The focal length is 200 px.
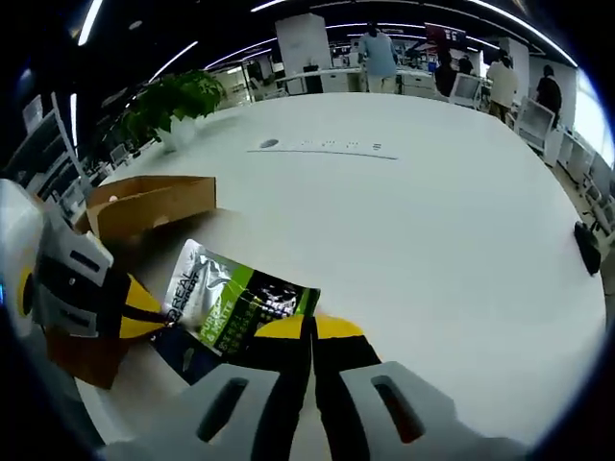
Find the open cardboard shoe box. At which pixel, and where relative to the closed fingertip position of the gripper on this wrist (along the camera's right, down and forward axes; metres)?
(149,204), offset (-0.160, -0.076, 0.018)

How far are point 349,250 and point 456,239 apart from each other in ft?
0.359

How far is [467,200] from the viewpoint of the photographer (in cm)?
18.8

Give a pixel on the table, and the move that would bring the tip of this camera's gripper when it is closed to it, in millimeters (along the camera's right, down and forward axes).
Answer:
(432, 221), offset (116, -61, 51)

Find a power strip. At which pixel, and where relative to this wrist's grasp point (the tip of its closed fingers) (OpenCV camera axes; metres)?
(322, 146), offset (0.013, -0.194, 0.203)

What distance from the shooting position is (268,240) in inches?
7.83

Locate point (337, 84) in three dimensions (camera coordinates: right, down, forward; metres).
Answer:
(0.419, -2.038, 2.370)

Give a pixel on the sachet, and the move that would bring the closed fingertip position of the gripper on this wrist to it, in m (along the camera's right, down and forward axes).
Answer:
(231, 303), offset (-0.075, 0.008, 0.023)

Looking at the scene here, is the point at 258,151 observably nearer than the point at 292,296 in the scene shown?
No

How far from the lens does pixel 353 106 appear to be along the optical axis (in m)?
0.518

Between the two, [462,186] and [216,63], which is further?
[216,63]

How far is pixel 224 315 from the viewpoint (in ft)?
0.474

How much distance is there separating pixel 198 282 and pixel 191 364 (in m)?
0.077

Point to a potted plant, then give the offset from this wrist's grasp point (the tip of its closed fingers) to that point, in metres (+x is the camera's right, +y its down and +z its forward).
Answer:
[173, 101], offset (-0.431, -0.445, 0.305)

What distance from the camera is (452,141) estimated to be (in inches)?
11.69

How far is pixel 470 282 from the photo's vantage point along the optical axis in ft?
0.412

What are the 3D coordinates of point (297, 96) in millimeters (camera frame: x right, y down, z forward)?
(-51, -590, 780)

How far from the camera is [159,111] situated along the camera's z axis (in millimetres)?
422

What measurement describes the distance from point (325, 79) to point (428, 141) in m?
2.881

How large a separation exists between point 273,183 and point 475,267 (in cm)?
25.8

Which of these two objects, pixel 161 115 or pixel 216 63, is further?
pixel 216 63

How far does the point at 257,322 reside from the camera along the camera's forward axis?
0.456ft
